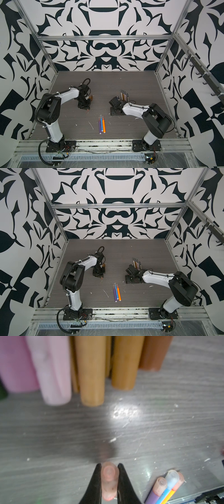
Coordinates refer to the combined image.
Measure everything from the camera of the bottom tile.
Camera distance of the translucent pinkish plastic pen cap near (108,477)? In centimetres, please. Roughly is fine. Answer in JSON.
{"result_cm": 8}
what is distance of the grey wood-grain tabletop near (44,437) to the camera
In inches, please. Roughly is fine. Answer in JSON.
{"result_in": 3}
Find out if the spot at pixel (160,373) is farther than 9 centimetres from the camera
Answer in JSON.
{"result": false}
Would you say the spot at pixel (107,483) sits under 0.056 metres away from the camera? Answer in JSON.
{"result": false}
